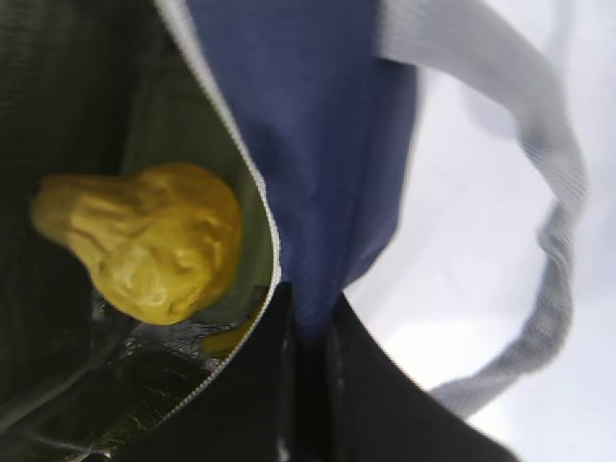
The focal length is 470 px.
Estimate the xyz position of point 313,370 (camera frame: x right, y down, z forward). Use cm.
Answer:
(0.1, 3.0, 9.1)

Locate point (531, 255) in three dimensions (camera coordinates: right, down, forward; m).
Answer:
(0.133, 0.025, 0.284)

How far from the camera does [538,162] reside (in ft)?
0.925

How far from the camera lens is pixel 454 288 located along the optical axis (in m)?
0.296

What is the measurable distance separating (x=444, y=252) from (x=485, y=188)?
1.84 inches

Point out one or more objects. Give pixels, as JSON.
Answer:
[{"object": "pear", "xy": [144, 241]}]

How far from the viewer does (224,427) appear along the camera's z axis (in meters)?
0.063

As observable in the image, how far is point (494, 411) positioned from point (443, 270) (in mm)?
91

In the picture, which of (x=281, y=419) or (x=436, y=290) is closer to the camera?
(x=281, y=419)

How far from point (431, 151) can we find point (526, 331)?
0.404 feet

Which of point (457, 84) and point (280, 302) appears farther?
point (457, 84)

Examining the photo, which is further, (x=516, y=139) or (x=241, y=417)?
(x=516, y=139)

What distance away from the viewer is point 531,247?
0.933ft

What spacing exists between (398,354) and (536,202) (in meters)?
0.127

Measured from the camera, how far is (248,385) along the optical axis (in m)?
0.074

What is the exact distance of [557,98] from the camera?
0.909ft

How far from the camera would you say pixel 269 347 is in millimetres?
86

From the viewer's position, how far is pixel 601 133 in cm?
27.4
